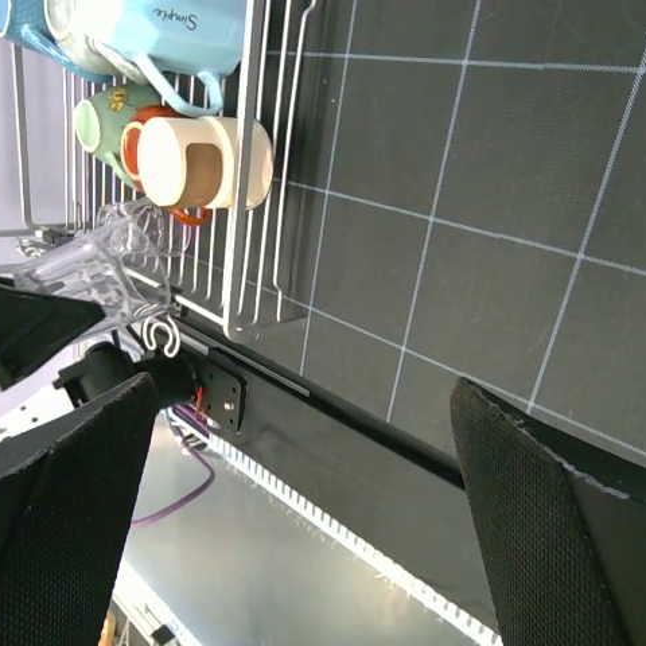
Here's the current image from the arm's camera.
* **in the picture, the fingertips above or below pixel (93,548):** Above.
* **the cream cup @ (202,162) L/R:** Left.
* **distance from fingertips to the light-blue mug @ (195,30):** 0.349 meters.
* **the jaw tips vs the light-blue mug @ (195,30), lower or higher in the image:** Lower.
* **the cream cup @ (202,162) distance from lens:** 0.382 meters.
